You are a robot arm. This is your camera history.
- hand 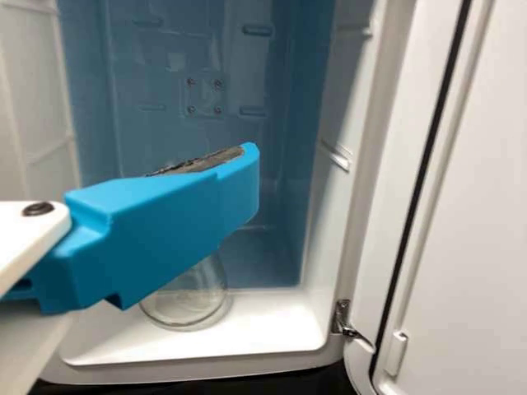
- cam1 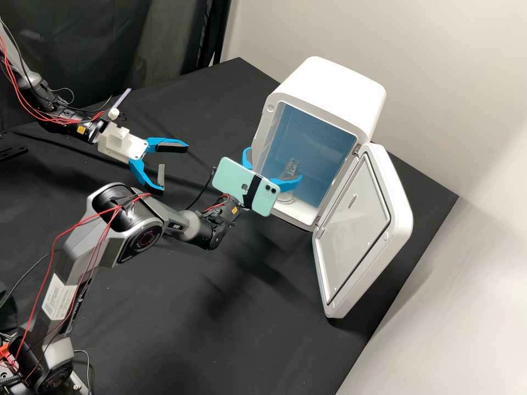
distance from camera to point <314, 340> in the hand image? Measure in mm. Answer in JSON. {"answer_mm": 307}
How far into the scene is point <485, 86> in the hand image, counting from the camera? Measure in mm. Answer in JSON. {"answer_mm": 179}
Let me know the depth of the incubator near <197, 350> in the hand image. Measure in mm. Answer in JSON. {"answer_mm": 295}
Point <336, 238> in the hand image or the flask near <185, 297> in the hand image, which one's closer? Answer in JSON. {"answer": "point <336, 238> in the hand image"}
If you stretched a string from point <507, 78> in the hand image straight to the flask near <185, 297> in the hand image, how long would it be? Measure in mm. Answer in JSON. {"answer_mm": 301}
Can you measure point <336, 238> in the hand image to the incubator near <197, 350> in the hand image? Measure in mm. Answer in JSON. {"answer_mm": 146}
